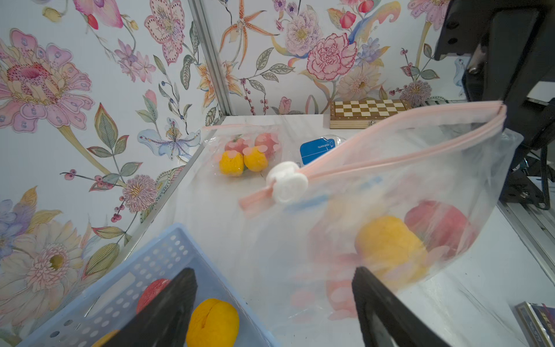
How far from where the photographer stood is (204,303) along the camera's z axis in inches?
10.49

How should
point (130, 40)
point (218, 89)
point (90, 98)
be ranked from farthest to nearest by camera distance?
point (218, 89) → point (130, 40) → point (90, 98)

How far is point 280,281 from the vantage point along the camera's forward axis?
323 millimetres

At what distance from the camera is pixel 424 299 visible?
282mm

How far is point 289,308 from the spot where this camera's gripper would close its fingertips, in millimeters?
249

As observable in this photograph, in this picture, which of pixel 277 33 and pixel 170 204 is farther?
pixel 277 33

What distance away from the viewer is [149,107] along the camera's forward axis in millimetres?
504

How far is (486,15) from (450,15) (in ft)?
0.07

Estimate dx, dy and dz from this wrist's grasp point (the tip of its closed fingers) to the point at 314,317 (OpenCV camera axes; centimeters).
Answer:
(5.7, 15.2, 18.8)

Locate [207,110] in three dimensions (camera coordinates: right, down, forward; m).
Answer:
(-0.256, -0.210, 0.740)

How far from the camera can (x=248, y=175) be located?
0.51 meters

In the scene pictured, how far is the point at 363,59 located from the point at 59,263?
0.87 meters

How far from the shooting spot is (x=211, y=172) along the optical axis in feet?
1.77

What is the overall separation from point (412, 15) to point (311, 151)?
476mm

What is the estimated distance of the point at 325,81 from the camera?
2.271 ft

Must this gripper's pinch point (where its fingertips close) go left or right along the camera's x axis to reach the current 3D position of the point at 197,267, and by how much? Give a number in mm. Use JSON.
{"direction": "left", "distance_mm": 141}

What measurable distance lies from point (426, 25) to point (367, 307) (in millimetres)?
744

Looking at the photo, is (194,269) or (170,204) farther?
(170,204)

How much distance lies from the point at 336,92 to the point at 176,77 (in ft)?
1.76

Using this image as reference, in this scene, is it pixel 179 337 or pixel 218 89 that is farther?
pixel 218 89

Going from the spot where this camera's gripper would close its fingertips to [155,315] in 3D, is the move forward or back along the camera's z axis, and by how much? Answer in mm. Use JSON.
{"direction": "back", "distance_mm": 30}

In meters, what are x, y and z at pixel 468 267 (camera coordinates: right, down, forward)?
(0.303, 0.144, 0.304)

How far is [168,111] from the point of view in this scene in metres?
0.57

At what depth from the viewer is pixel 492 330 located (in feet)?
0.82

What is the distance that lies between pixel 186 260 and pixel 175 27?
1.956 ft

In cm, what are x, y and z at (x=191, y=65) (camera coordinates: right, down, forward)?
(-27.5, -32.1, 64.2)

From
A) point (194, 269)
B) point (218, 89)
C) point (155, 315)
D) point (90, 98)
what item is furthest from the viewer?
point (218, 89)
